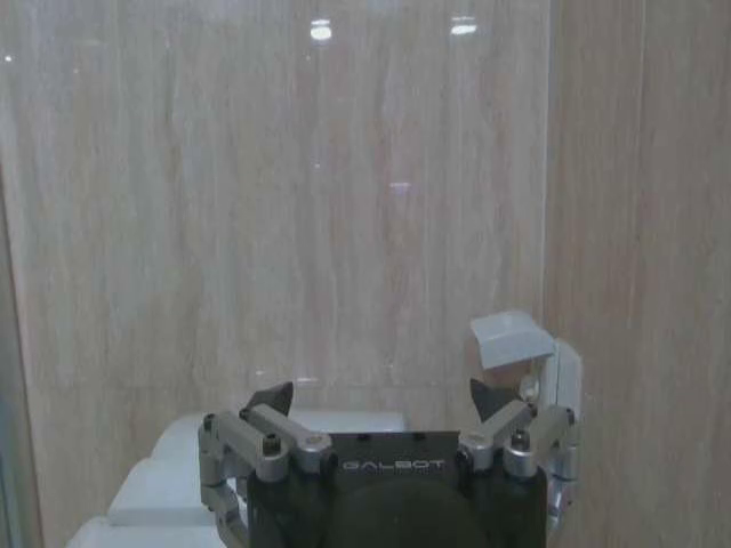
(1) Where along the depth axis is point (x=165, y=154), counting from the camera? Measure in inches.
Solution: 27.7
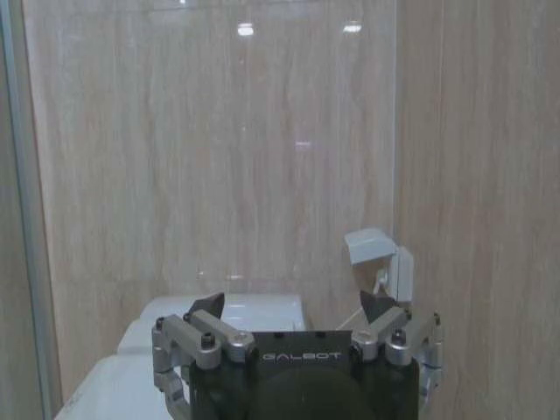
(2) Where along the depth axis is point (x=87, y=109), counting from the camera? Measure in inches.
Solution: 32.3
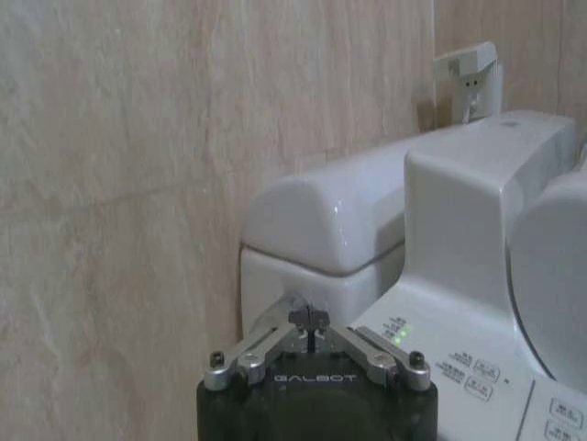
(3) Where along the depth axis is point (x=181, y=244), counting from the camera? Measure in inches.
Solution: 12.4
